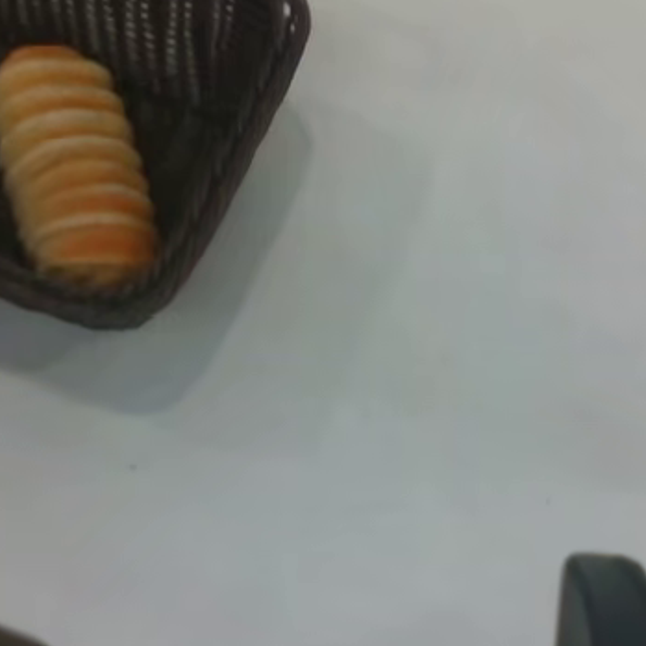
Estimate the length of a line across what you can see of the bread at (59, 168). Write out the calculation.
Actual span ≈ 6.3 cm
Endpoints: (3, 186), (136, 146)
Span in the image = sqrt((136 - 3)^2 + (186 - 146)^2) = 139 px
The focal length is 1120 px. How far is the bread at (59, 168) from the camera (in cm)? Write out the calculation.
Distance from the camera = focal length * actual span / span in the image = 1120 * 6.3 / 139 = 50.8 cm
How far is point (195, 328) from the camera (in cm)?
54.4
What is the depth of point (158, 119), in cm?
58.7
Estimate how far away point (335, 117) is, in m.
0.60
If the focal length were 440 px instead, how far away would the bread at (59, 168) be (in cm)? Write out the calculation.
Distance from the camera = focal length * actual span / span in the image = 440 * 6.3 / 139 = 19.9 cm
